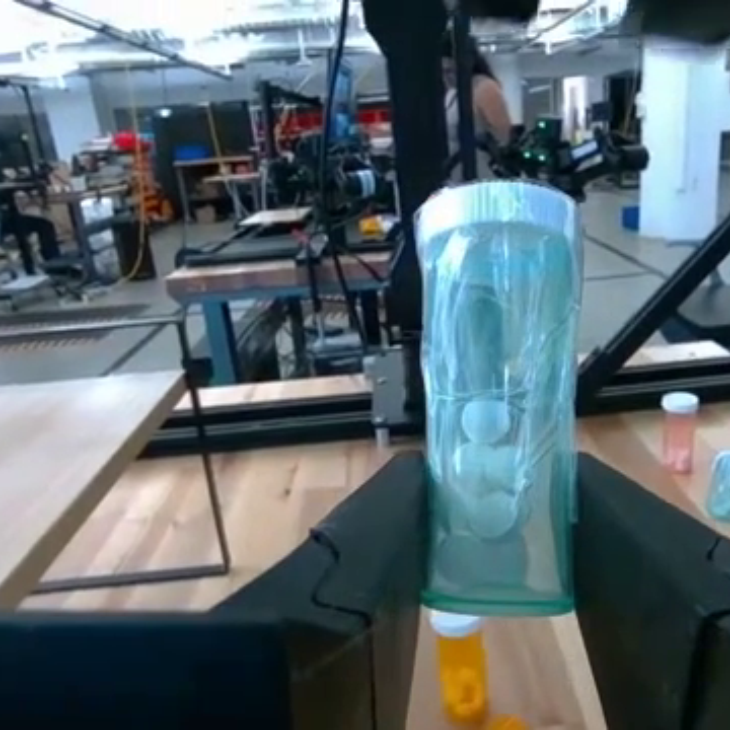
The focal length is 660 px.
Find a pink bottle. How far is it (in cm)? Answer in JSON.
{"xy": [680, 404], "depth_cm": 52.3}
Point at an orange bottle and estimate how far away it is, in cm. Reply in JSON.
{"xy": [461, 645], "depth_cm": 30.9}
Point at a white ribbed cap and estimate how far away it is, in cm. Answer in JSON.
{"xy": [487, 201], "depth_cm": 9.8}
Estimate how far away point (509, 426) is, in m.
0.095
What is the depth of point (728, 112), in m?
4.587
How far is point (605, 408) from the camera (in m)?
0.660
